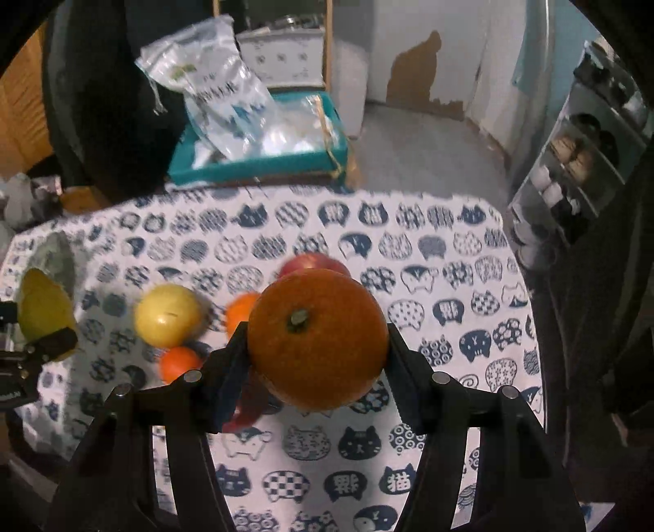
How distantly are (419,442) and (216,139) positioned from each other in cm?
58.9

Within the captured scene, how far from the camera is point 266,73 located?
510 millimetres

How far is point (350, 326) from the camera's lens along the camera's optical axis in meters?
0.091

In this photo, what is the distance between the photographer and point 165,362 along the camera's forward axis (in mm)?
196

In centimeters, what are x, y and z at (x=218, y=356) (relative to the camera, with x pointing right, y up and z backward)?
(-3.7, -3.5, -8.6)

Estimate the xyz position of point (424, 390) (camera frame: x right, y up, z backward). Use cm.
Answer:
(3.5, -4.1, -6.9)

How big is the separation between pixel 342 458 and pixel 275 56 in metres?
0.770

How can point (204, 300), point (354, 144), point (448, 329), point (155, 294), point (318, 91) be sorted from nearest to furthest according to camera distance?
point (155, 294)
point (448, 329)
point (204, 300)
point (318, 91)
point (354, 144)

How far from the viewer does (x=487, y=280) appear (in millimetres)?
262

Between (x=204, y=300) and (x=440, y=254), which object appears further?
(x=440, y=254)

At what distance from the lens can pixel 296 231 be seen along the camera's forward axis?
312 mm

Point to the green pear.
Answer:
(43, 311)

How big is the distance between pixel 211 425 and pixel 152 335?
0.187 metres

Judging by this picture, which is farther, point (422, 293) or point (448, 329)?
point (422, 293)

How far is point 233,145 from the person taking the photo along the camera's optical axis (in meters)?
0.454

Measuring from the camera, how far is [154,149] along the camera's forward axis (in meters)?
0.525

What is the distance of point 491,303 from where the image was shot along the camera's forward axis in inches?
9.64

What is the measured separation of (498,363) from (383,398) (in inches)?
5.49
